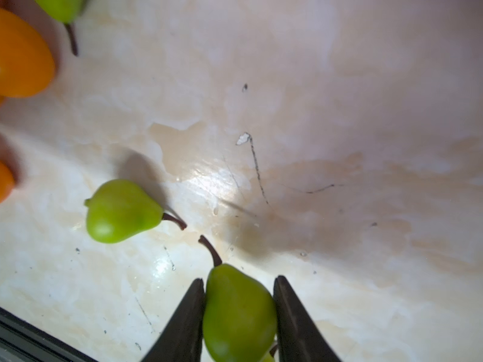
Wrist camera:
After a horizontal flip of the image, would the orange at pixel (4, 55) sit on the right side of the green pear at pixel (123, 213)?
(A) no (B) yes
(B)
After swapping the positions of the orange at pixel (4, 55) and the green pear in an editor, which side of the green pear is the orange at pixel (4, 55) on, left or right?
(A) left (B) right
(B)
